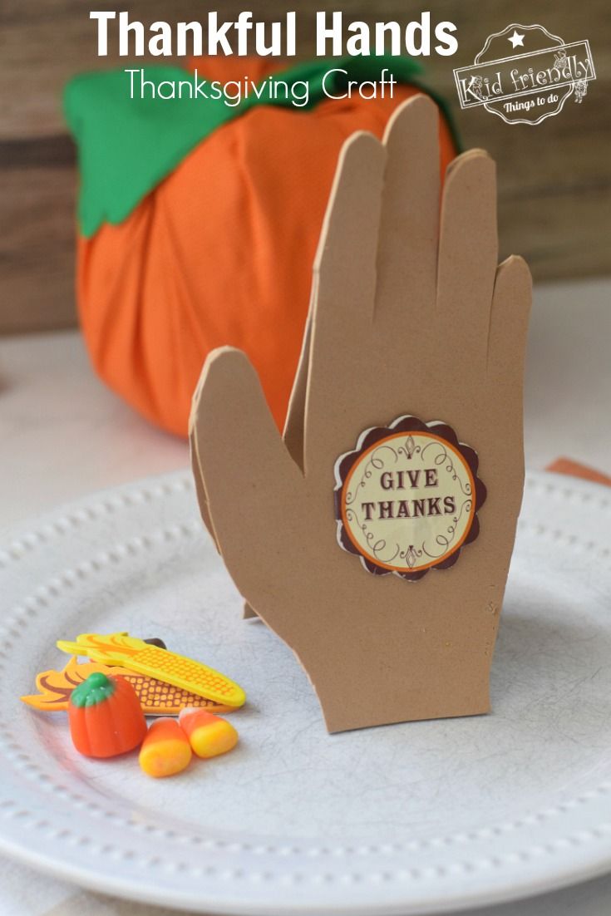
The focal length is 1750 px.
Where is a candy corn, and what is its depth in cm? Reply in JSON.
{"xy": [207, 732], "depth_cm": 45.9}
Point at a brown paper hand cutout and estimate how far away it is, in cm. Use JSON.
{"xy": [375, 376], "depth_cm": 45.6}
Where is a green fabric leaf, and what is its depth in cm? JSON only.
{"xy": [171, 127], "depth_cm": 63.1}
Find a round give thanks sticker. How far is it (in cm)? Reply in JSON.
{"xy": [409, 499], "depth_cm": 46.6}
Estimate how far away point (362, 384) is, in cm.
45.6
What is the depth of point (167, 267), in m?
0.628
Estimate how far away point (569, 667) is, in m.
0.492
